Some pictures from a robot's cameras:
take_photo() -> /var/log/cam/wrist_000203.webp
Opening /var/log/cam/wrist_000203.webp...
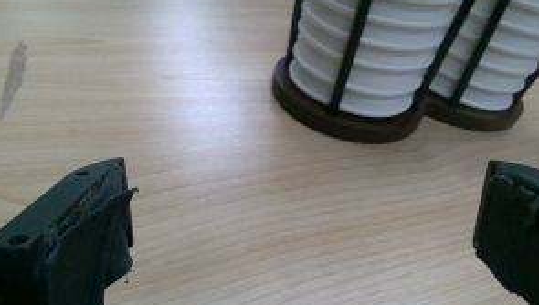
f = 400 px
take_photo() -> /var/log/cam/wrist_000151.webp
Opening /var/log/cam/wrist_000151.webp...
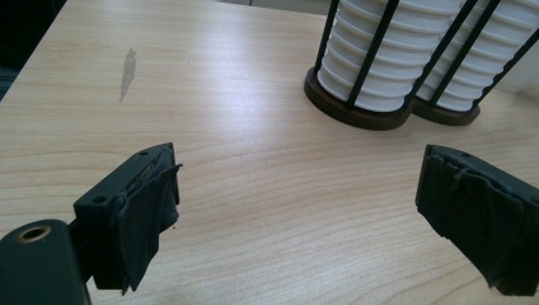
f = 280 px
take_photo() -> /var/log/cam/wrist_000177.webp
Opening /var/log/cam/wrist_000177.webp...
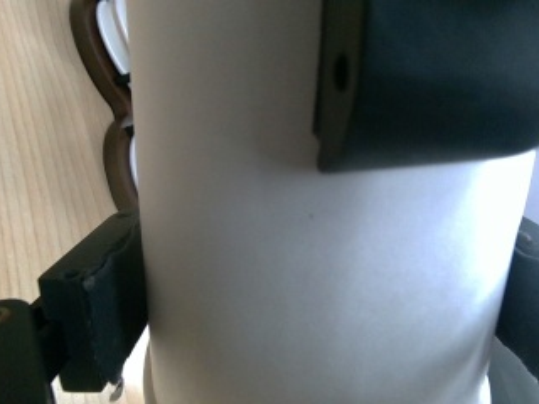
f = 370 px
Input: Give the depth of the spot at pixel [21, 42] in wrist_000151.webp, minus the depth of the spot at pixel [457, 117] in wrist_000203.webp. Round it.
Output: 0.79 metres
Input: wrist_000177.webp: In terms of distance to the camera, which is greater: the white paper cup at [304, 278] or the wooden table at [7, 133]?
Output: the wooden table
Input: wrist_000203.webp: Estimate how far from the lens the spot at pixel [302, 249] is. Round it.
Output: 0.18 metres
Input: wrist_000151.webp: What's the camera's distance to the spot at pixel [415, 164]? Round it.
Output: 0.22 metres
